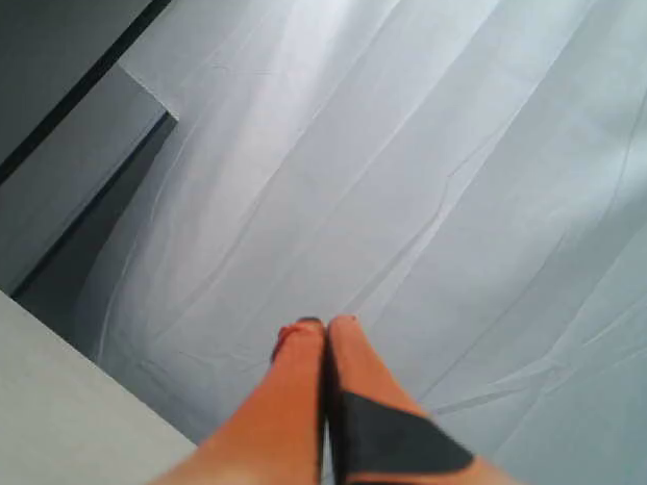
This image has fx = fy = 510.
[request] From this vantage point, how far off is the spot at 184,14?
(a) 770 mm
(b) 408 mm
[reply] a
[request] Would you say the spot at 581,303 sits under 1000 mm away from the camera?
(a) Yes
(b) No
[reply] a
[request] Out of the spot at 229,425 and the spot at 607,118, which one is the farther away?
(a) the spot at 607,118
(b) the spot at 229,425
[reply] a
